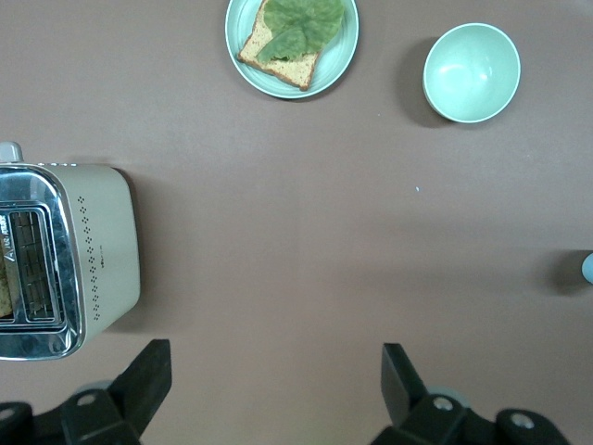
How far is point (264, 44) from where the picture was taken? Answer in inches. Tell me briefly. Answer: I'd estimate 20.9 inches.
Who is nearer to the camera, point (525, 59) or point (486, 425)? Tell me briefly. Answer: That's point (486, 425).
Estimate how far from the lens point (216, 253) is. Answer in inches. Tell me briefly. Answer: Around 23.9 inches.
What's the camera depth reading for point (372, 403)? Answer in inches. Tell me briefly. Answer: Close to 25.4 inches.
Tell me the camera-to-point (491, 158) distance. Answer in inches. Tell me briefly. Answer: Roughly 22.4 inches from the viewpoint.
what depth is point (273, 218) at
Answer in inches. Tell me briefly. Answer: Point (273, 218) sits about 23.4 inches away.
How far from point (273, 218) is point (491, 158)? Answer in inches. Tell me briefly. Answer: About 14.3 inches apart.
